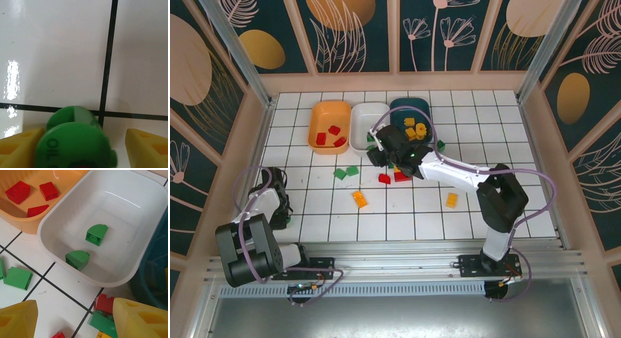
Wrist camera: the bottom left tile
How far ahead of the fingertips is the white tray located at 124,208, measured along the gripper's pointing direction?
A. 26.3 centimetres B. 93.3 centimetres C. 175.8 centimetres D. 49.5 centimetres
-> A.
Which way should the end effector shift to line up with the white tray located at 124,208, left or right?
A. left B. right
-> B.
